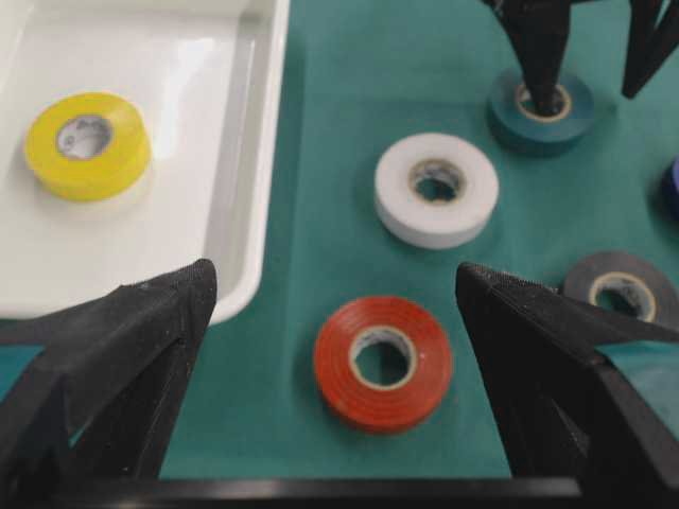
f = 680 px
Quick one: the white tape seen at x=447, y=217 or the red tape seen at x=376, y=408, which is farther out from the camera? The white tape.
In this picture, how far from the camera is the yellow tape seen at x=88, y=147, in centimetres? Around 43.6 cm.
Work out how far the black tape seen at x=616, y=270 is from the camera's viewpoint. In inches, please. Around 15.4 in.
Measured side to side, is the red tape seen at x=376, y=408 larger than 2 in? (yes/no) Yes.
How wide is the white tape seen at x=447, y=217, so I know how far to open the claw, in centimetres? Around 7.5 cm.
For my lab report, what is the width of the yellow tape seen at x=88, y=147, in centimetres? Around 7.2 cm.
